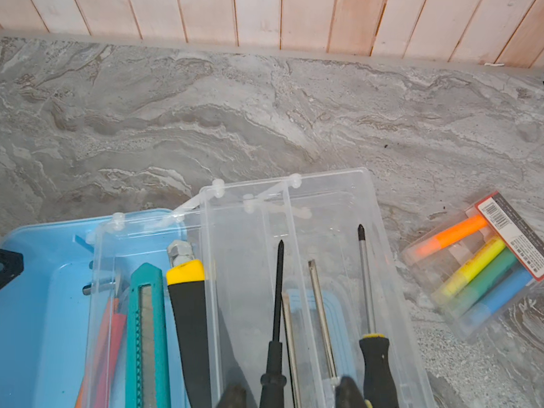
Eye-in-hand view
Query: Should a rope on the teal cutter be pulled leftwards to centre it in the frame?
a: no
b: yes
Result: a: no
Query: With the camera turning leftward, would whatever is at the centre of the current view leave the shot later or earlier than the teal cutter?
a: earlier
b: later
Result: a: earlier
